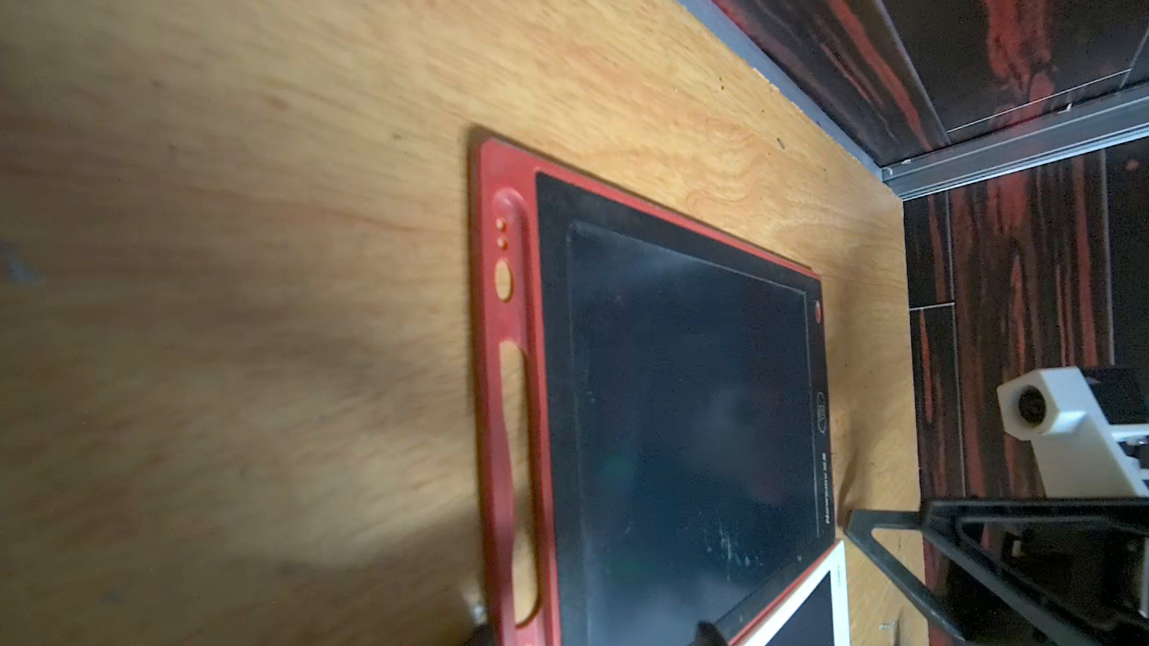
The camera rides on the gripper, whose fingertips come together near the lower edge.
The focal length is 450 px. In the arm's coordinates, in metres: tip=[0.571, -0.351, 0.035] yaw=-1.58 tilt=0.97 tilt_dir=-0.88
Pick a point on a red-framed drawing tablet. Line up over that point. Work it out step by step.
Red-framed drawing tablet: at (685, 435)
Where the gripper would land: (547, 628)
Offset right in the image ≈ 0.060 m
Offset up in the image ≈ 0.041 m
Image right, in the arm's axes = (cos(yaw), sin(yaw)) = (cos(-1.58), sin(-1.58)) = (-0.009, -1.000)
Image up, in the arm's axes = (-sin(yaw), cos(yaw)) = (1.000, -0.009)
Move = offset right · image right + offset up · image up = 0.060 · (-0.009, -1.000) + 0.041 · (1.000, -0.009) = (0.040, -0.060) m
New position = tip + move = (0.571, -0.351) + (0.040, -0.060) = (0.611, -0.411) m
Length of the move = √(0.040² + (-0.060)²) = 0.072 m
Lined up to begin with (within 0.02 m)? 0.072 ≥ 0.02, so no
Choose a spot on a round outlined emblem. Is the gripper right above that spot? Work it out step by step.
Round outlined emblem: at (821, 410)
Where the gripper would land: (547, 628)
Offset right in the image ≈ 0.202 m
Offset up in the image ≈ 0.053 m
Image right, in the arm's axes = (cos(yaw), sin(yaw)) = (cos(-1.58), sin(-1.58)) = (-0.009, -1.000)
Image up, in the arm's axes = (-sin(yaw), cos(yaw)) = (1.000, -0.009)
Move = offset right · image right + offset up · image up = 0.202 · (-0.009, -1.000) + 0.053 · (1.000, -0.009) = (0.051, -0.202) m
New position = tip + move = (0.571, -0.351) + (0.051, -0.202) = (0.622, -0.553) m
Length of the move = √(0.051² + (-0.202)²) = 0.208 m
Lined up (within 0.02 m)? 0.208 ≥ 0.02, so no
